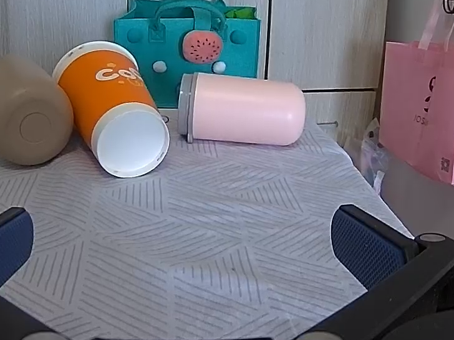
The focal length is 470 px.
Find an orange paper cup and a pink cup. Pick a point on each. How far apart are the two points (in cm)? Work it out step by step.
Orange paper cup: pixel (117, 119), depth ≈ 33.8 cm
Pink cup: pixel (217, 108), depth ≈ 40.8 cm
Offset across the image ≈ 7.9 cm
Depth offset = 40.8 - 33.8 = 7.0 cm
Straight-line distance = √(offset across the image² + depth offset²) = √(7.9² + 7.0²) = 10.6 cm
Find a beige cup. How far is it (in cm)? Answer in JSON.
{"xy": [27, 117], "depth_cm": 34.6}
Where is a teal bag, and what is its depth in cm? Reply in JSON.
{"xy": [176, 38], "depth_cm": 90.4}
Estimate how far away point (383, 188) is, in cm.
114.3
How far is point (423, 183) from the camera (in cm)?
96.5
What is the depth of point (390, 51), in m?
0.988
